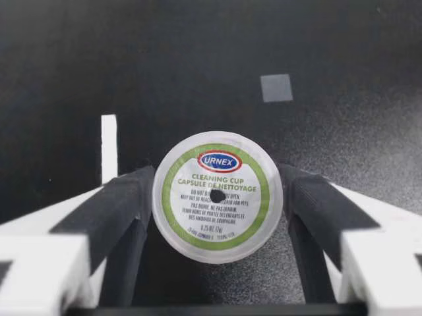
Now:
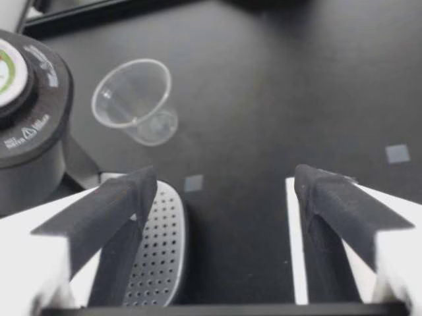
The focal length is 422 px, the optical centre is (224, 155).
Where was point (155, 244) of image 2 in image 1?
out of view
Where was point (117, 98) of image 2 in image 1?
out of view
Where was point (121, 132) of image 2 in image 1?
out of view
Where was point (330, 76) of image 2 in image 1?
out of view
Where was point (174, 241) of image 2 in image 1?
out of view
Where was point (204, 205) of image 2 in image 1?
out of view
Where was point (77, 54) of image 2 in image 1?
out of view
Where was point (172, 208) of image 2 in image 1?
out of view
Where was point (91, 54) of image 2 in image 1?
out of view
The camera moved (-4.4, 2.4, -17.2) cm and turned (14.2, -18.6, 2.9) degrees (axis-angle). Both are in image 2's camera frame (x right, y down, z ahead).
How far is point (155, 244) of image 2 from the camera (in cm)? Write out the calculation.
Same point in image 1: out of view, so can't triangulate
Depth by eye ≈ 41.6 cm
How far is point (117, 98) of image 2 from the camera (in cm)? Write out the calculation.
Same point in image 1: out of view, so can't triangulate
Depth by eye ≈ 49.7 cm
